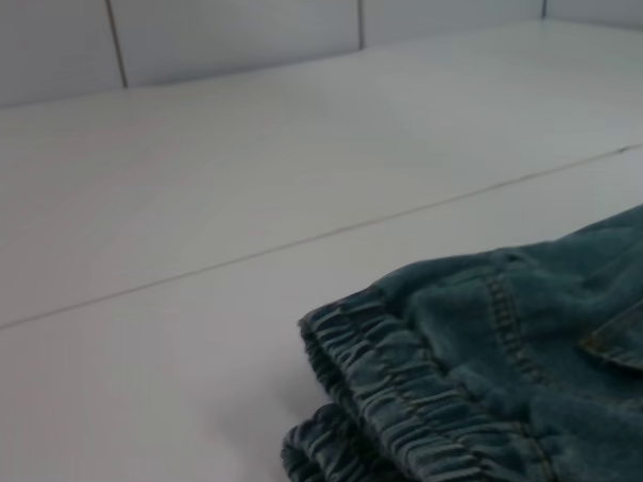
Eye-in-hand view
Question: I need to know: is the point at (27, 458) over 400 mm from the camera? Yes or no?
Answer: No.

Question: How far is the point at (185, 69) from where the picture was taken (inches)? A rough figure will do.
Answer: About 38 in.

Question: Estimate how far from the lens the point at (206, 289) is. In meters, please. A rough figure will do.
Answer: About 0.40 m.

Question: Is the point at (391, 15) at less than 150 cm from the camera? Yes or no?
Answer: Yes.

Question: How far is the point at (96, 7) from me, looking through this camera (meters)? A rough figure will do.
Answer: About 0.86 m.

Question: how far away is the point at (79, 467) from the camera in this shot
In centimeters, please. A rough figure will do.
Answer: About 28 cm.

